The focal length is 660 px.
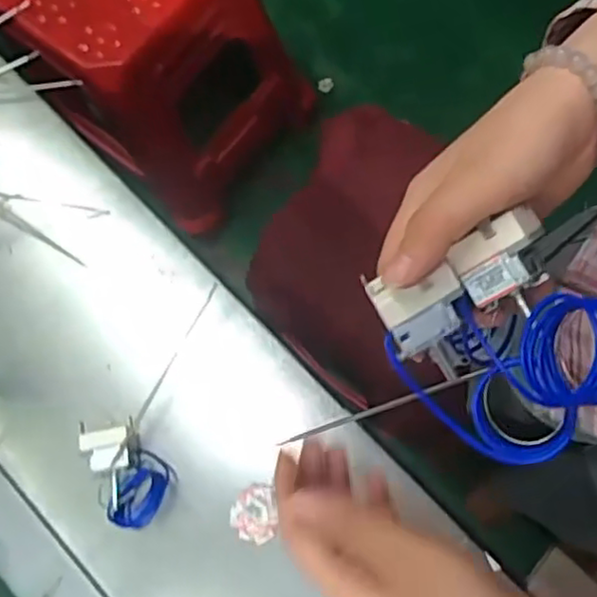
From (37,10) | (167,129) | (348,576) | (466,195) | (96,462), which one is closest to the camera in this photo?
(466,195)

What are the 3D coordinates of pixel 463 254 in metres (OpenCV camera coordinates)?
(0.071, -0.019, 0.279)

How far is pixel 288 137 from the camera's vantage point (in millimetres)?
1245

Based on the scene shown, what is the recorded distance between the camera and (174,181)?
118.2 centimetres

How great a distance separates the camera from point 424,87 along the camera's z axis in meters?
1.364

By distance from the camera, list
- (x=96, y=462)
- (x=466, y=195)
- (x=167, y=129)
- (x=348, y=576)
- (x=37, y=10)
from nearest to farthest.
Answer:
1. (x=466, y=195)
2. (x=348, y=576)
3. (x=96, y=462)
4. (x=37, y=10)
5. (x=167, y=129)

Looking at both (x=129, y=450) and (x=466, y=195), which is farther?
(x=129, y=450)

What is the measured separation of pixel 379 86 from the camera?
4.511 feet

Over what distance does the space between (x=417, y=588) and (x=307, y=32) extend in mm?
1366

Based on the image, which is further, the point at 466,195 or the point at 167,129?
the point at 167,129

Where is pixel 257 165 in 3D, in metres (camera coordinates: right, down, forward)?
(-0.075, -0.251, 1.237)

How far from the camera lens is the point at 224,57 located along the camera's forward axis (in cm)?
108.0

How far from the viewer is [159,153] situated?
1134 mm

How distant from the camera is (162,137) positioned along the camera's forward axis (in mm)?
1115

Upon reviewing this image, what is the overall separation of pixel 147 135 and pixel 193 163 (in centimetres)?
9.9

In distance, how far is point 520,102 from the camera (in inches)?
10.38

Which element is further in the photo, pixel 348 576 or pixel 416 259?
pixel 348 576

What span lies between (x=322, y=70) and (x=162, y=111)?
42.3cm

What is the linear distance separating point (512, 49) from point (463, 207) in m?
1.228

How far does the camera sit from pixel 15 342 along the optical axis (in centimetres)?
64.3

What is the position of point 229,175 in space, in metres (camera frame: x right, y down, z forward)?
(-0.125, -0.228, 1.214)

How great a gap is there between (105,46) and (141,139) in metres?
0.240

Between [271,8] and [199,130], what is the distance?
43.2 cm
